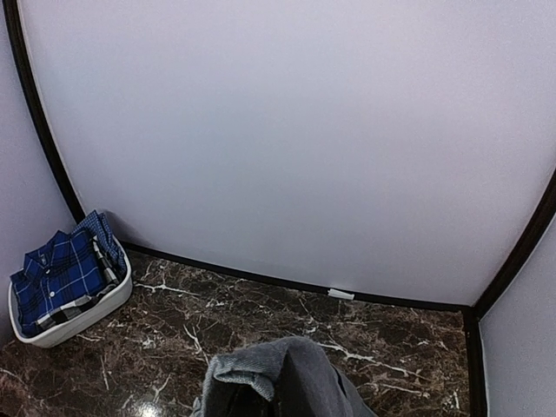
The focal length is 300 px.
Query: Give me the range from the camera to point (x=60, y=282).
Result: about 58.3 cm
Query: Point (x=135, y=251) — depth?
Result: about 79.7 cm
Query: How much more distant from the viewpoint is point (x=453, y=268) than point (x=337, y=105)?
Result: about 12.9 cm
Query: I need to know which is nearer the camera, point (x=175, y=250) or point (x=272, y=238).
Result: point (x=272, y=238)
